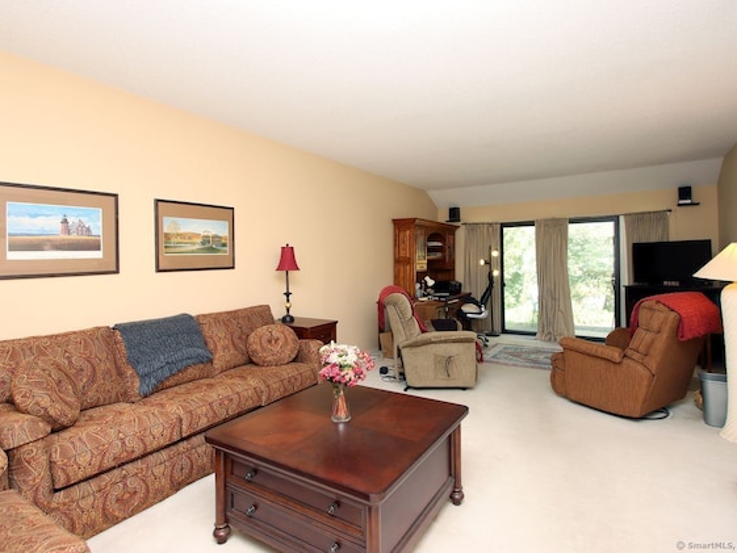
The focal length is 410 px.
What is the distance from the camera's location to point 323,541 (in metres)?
1.73

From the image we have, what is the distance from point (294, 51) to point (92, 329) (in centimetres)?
222

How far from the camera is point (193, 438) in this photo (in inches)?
100

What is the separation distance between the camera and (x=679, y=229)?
19.4 ft

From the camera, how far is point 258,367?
11.3ft

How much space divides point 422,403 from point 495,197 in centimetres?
548

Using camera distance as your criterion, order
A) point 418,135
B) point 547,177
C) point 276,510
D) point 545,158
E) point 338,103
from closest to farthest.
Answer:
point 276,510 → point 338,103 → point 418,135 → point 545,158 → point 547,177

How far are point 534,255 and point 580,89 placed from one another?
4.38 meters

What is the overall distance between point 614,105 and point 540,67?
1134 mm

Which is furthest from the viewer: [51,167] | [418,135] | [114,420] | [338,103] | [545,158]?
[545,158]

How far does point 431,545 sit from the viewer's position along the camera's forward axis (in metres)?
1.96

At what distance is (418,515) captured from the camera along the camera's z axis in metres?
1.95

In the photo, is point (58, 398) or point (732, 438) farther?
point (732, 438)

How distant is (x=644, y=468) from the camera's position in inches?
104

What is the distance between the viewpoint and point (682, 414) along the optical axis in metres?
3.53

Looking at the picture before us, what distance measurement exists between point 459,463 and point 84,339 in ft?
8.00

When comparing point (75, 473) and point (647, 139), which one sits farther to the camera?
point (647, 139)

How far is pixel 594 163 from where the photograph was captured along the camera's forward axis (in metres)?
5.38

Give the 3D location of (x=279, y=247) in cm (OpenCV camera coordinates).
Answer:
(-95, -31, 439)

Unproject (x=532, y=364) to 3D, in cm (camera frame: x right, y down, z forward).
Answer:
(211, 113, 530)

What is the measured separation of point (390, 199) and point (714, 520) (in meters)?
5.09

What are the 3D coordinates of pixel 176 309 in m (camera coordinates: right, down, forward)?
(-1.60, 0.27, 3.43)
